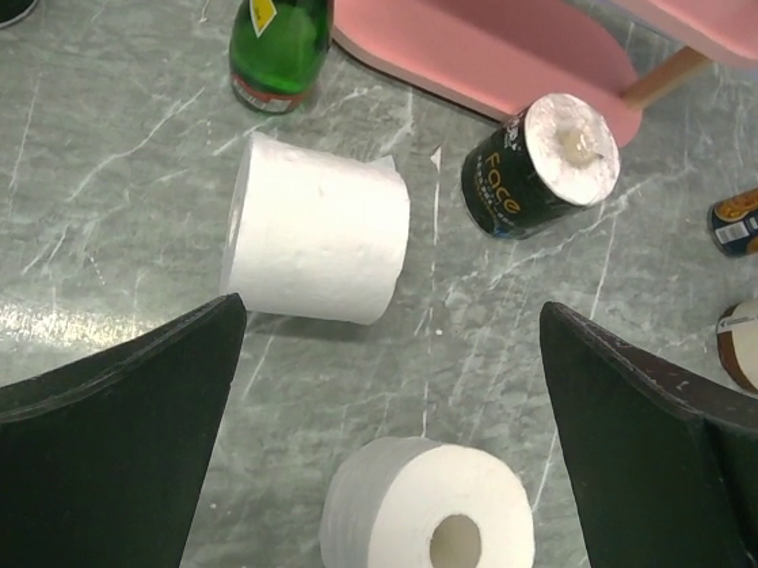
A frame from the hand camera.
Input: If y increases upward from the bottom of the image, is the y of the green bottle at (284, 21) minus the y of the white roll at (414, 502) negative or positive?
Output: positive
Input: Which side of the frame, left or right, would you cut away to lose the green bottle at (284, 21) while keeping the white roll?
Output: left
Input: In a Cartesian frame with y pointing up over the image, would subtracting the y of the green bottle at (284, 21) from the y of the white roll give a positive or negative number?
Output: negative
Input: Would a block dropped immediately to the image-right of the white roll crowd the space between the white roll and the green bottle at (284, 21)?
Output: no
